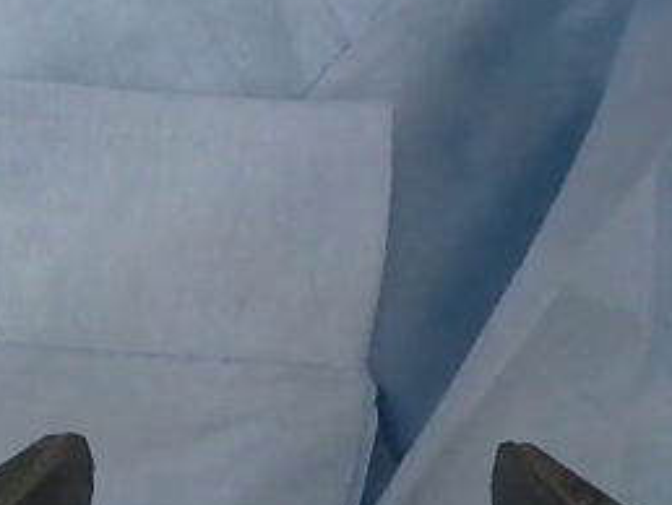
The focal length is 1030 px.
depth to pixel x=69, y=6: 0.221 m.
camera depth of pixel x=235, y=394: 0.232 m.
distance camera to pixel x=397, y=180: 0.238 m.
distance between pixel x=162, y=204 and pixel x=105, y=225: 0.013 m.
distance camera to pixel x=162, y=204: 0.225 m.
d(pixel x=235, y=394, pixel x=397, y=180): 0.061 m.
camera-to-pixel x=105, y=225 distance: 0.222 m.
